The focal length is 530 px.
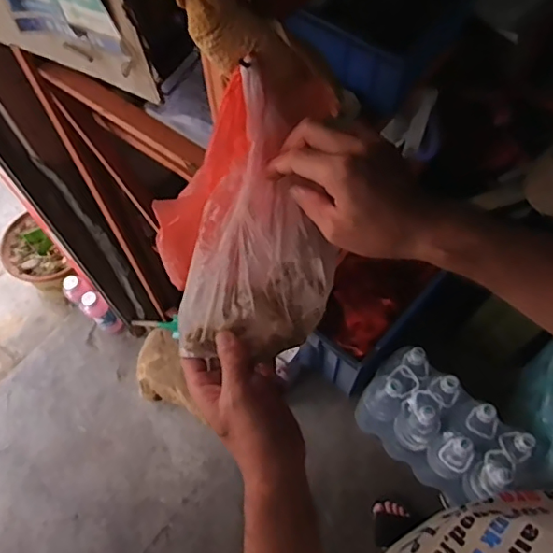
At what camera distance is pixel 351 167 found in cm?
39.1

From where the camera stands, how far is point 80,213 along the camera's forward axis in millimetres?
1140

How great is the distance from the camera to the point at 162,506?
153.1 centimetres

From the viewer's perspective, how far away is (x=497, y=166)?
5.358 feet

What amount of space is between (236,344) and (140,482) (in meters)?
1.310

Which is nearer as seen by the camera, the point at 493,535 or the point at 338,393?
the point at 493,535

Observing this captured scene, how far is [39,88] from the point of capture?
0.802 metres

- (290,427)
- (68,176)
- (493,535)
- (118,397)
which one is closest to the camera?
(493,535)

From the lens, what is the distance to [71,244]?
121.6 cm

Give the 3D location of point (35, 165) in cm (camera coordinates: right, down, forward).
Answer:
(-44.3, -20.4, 97.7)

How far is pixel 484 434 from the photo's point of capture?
1.290 metres

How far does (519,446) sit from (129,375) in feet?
3.817

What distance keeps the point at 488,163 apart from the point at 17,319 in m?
1.735

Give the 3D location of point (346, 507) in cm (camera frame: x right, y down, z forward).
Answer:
(20.8, 69.0, 156.5)

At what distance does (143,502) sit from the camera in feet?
5.061

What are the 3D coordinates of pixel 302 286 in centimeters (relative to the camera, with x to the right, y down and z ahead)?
(2.3, 0.9, 47.2)

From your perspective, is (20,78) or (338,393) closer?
(20,78)

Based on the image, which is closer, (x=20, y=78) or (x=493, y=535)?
(x=493, y=535)

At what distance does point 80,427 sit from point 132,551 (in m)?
0.405

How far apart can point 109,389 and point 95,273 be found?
1.705 ft

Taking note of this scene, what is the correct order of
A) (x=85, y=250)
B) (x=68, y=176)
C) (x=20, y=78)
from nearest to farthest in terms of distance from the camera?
(x=20, y=78), (x=68, y=176), (x=85, y=250)

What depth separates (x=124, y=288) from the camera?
1.466 metres

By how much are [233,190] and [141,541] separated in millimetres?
1369
